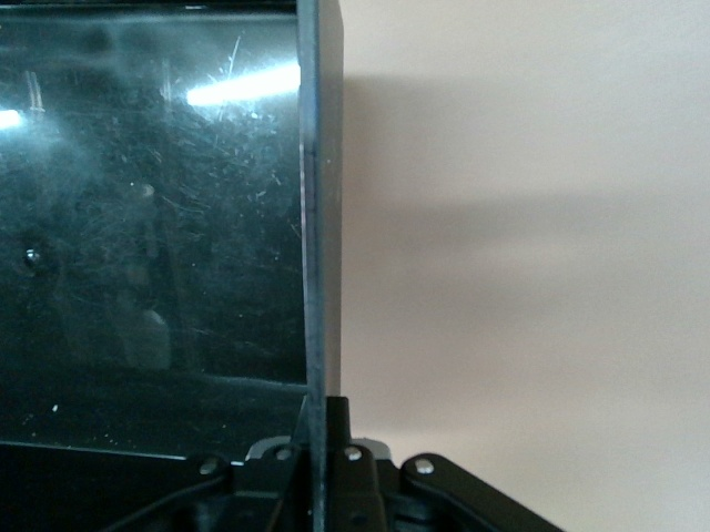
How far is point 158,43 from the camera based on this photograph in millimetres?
178

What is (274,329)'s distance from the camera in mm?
216

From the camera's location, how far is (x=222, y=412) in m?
0.23

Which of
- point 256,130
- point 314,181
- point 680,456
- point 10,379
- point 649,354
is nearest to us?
point 314,181

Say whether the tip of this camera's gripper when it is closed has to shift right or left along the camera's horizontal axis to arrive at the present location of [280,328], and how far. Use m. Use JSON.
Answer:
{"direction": "left", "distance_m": 0.028}

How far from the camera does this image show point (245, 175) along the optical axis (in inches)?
7.62

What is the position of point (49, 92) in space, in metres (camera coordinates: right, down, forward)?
(-0.135, -0.077, 0.186)

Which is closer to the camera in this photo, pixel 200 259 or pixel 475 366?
pixel 200 259

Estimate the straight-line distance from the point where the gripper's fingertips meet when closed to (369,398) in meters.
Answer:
0.16

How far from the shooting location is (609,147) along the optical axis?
0.27m

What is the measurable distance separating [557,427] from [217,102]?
0.33 metres

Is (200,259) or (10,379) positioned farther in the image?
(10,379)

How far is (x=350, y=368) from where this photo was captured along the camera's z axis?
12.36 inches

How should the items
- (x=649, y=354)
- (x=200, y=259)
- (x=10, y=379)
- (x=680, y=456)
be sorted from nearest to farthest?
(x=200, y=259), (x=10, y=379), (x=649, y=354), (x=680, y=456)

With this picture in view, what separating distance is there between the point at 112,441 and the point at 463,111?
28.3 centimetres

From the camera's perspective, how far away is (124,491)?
0.21m

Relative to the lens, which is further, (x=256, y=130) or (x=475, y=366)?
(x=475, y=366)

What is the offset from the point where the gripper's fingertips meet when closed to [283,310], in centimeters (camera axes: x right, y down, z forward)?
(-2.6, -3.8, 4.9)

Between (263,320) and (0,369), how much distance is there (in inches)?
5.86

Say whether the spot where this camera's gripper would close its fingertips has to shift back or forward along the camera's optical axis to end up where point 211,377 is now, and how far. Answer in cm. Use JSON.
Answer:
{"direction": "forward", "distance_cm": 6.1}

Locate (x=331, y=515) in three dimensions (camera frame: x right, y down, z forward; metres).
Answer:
(-0.006, 0.052, 0.089)

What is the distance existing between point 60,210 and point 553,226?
0.29 meters

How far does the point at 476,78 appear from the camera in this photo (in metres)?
0.27

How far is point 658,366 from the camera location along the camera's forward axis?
317 millimetres

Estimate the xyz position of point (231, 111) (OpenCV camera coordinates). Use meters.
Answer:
(-0.055, -0.068, 0.185)

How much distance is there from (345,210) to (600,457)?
11.06 inches

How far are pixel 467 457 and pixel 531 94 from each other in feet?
0.88
